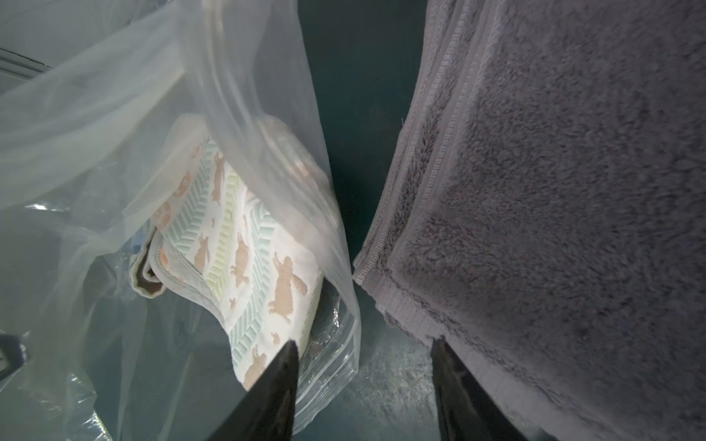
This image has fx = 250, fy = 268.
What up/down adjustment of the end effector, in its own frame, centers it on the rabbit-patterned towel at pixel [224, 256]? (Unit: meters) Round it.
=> 0.03 m down
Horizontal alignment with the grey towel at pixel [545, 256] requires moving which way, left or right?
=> Right
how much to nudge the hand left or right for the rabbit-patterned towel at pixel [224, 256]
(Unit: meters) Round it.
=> 0.11 m to the left
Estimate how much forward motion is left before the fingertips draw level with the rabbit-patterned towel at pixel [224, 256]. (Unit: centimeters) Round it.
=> Approx. 11 cm
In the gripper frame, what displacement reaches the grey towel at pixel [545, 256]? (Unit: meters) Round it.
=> 0.08 m to the right, 0.03 m up, 0.02 m forward
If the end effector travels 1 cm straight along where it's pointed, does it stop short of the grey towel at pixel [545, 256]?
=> Yes
